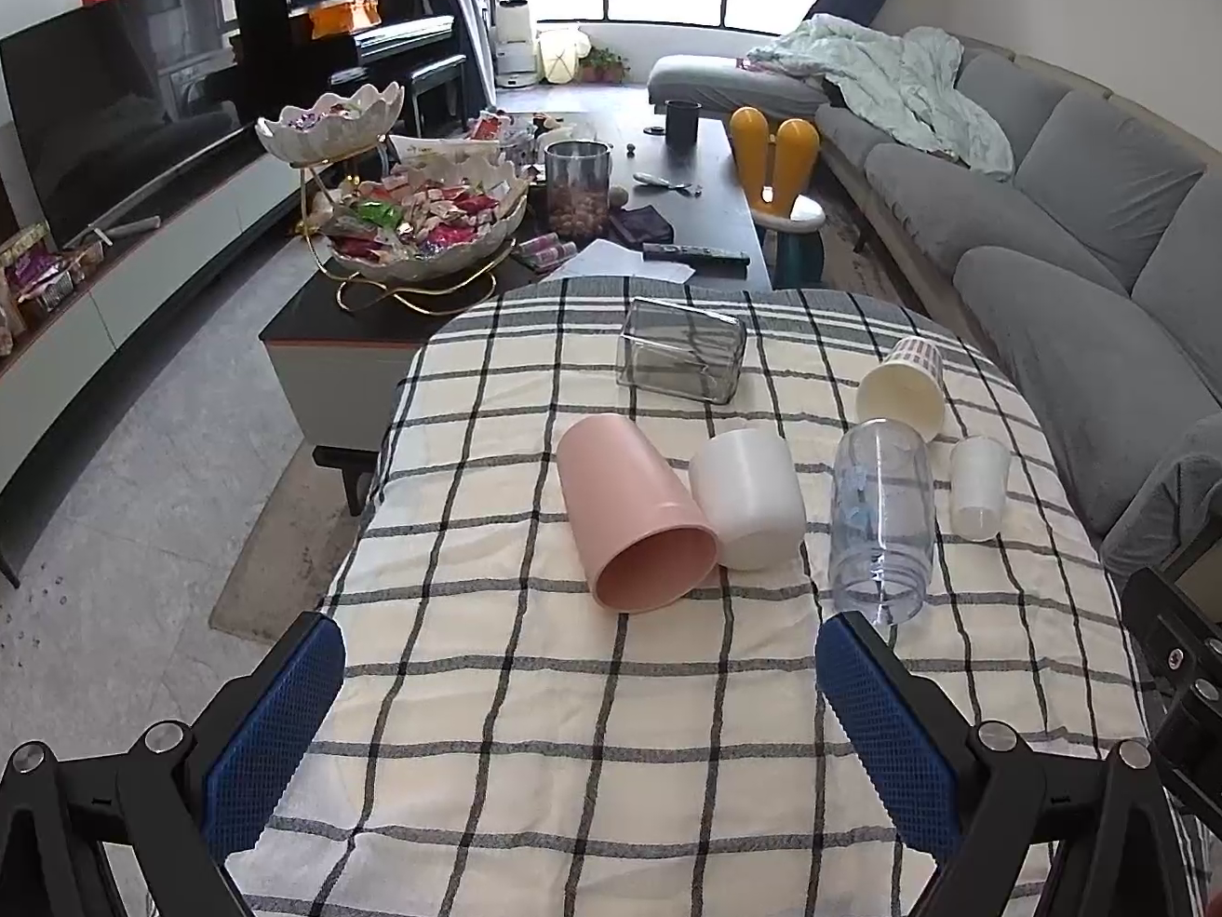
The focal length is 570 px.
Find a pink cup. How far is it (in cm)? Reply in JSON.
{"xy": [645, 568], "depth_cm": 32.6}
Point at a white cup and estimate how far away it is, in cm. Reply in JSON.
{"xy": [744, 479], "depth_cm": 32.2}
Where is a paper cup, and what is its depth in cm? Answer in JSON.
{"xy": [904, 387], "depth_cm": 38.4}
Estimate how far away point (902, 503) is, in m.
0.306
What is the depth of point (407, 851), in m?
0.225
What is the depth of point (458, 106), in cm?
280.7
